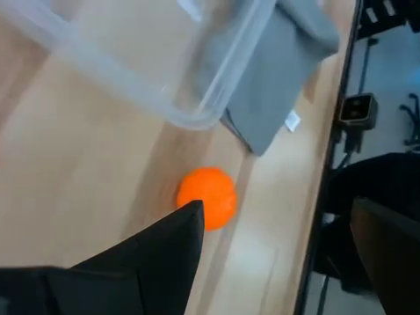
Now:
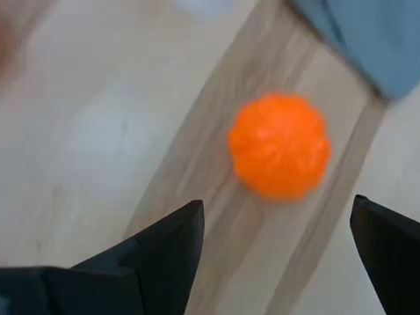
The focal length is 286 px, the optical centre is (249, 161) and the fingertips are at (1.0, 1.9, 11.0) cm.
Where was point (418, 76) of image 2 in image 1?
[270, 138]
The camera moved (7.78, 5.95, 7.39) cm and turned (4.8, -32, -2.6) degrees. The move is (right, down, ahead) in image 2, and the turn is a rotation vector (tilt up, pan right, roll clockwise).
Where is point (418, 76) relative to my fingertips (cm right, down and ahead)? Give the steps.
Match in image 1: (270, 138)
Lens distortion: small
Corrected for the turn = (270, 138) rotated by (-4.8, 32, 2.6) degrees = (459, 166)
Shift in y = 166 - 76 = 90 px
Pixels from centre = 166 - 161 = 5 px
Depth = (focal length * move down - pixels from centre * move ahead) / shift = (286 * 5.95 - 5 * 7.39) / 90 = (1701.7 - 36.95) / 90 = 1664.75 / 90 = 18.5 cm
Right of the camera ≈ 11.1 cm
Down from the camera ≈ -5.6 cm
From the fingertips = (right, down, depth) - fingertips = (11.1, -5.6, 18.5) - (1.0, 1.9, 11.0) = (10.1, -7.5, 7.5) cm
Between the fingers? no
